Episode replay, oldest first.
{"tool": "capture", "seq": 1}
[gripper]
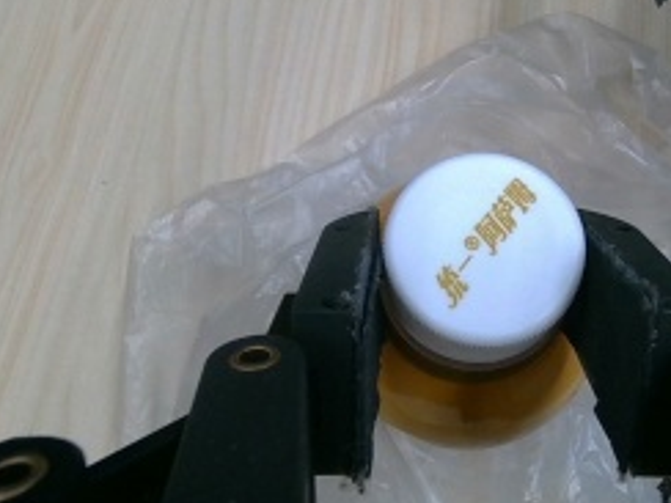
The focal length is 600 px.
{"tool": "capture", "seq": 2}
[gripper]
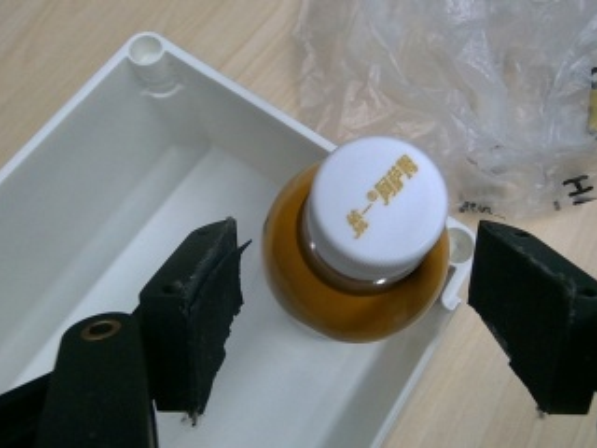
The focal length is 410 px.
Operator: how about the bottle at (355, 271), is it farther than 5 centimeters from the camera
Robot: Yes
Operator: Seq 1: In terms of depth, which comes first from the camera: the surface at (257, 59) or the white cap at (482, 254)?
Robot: white cap at (482, 254)
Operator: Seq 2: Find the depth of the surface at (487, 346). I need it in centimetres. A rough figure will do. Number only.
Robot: 24
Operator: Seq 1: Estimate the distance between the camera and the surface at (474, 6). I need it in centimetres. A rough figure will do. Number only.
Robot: 29
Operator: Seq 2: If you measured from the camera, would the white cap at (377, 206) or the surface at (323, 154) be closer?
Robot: white cap at (377, 206)
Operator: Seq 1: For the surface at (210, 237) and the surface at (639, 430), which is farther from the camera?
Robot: surface at (210, 237)
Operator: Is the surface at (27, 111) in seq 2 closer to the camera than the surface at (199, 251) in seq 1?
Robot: No
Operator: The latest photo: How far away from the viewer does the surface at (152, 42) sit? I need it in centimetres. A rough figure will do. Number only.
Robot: 20
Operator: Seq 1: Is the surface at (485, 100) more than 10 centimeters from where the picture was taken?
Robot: Yes
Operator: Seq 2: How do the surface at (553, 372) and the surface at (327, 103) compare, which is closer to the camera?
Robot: surface at (553, 372)
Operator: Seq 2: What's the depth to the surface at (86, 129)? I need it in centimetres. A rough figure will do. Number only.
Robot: 20
